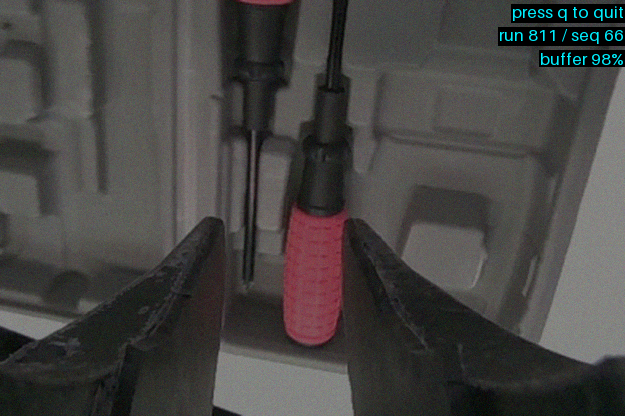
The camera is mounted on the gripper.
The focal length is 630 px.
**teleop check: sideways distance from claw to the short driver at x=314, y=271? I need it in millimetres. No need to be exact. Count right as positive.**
11

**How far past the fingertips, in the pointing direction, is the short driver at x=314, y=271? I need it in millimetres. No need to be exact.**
25

